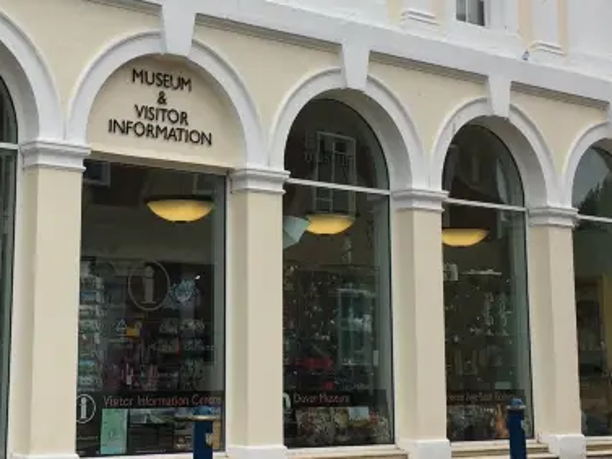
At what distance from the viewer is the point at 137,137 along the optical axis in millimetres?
12093

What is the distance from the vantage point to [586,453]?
1601 cm

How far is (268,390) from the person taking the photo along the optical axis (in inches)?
500

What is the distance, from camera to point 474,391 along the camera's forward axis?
1510cm

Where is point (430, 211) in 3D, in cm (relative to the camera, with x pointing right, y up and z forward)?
(145, 22, 1453)

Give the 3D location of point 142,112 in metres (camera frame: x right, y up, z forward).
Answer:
(-1.64, 1.17, 12.12)

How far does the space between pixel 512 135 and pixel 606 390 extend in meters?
3.70

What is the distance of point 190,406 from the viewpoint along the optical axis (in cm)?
1251

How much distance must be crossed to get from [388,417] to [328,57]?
414 centimetres

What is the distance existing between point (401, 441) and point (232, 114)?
13.9 ft

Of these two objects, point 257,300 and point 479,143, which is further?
point 479,143

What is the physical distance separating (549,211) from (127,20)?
6548mm

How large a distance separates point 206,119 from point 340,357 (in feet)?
10.4

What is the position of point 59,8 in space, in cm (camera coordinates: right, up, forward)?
(-235, 210, 1140)

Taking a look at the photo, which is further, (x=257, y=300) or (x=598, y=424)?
(x=598, y=424)

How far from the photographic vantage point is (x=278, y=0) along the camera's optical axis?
43.1 ft

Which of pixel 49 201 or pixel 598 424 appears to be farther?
pixel 598 424

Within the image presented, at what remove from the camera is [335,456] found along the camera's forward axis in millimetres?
13369

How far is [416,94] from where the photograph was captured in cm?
1451

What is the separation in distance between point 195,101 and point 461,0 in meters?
4.66

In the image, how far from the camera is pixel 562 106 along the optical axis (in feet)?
53.6

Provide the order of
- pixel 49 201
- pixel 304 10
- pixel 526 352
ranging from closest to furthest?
pixel 49 201 < pixel 304 10 < pixel 526 352

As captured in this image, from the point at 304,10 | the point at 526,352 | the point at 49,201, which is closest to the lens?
the point at 49,201
